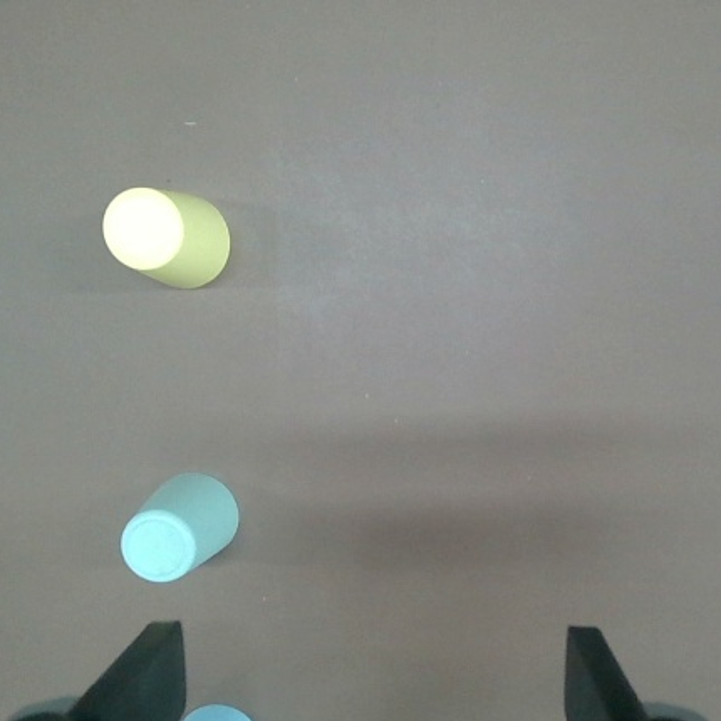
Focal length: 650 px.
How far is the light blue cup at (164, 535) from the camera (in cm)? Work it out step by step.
True span: about 9.8 cm
Opposite edges: (128, 562), (229, 490)
Span in pixels = sqrt((229 - 128)^2 + (562 - 490)^2) = 124 px
Distance from the camera = focal length * true span / span in pixels = 650 * 9.8 / 124 = 51.4 cm
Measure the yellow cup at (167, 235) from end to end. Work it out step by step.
True span: about 10.0 cm
Opposite edges: (104, 215), (226, 255)
Span in pixels = sqrt((226 - 104)^2 + (255 - 215)^2) = 128 px
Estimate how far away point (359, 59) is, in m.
0.515
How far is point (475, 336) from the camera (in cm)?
54.4
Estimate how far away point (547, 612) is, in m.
0.575
